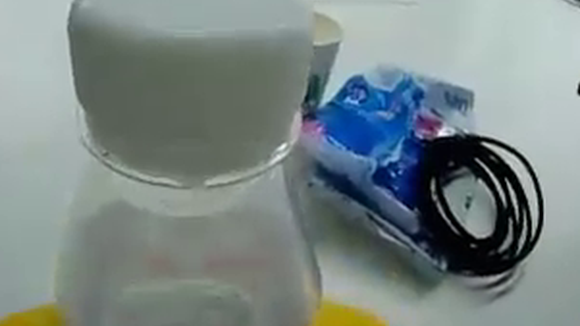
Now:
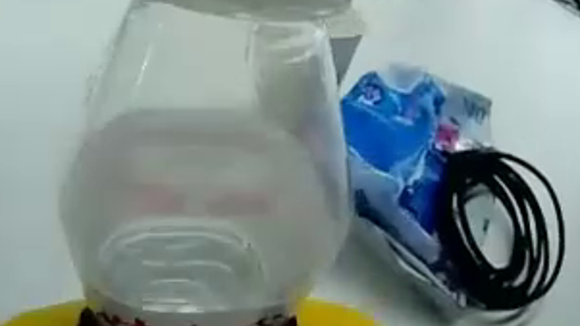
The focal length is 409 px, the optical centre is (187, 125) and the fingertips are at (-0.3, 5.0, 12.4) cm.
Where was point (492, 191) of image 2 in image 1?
[474, 172]
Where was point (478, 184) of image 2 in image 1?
[461, 167]
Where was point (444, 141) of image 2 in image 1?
[425, 130]
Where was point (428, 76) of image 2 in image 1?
[407, 75]
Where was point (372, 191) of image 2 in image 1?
[354, 174]
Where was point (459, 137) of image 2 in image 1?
[441, 127]
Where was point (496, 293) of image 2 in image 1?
[480, 260]
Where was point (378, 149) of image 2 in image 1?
[362, 140]
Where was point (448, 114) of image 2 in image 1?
[428, 107]
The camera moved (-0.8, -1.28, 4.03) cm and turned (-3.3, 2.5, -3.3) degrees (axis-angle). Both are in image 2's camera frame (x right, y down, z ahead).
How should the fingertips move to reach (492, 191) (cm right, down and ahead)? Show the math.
Match in image 1: (474, 172)
Lens distortion: too large to triangulate
Depth by eye: about 22.3 cm
Right of the camera: about 21.3 cm
Down from the camera: about 4.6 cm
Offset = (right, down, depth) - fingertips = (21.3, 4.6, 22.3) - (-0.3, 5.0, 12.4) = (21.6, -0.4, 9.9) cm
Between the fingers? no
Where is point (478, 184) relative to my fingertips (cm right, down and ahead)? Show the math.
Match in image 1: (461, 167)
Lens distortion: too large to triangulate
Depth by eye: about 22.9 cm
Right of the camera: about 20.3 cm
Down from the camera: about 4.1 cm
Offset = (right, down, depth) - fingertips = (20.3, 4.1, 22.9) - (-0.3, 5.0, 12.4) = (20.6, -0.9, 10.5) cm
Between the fingers? no
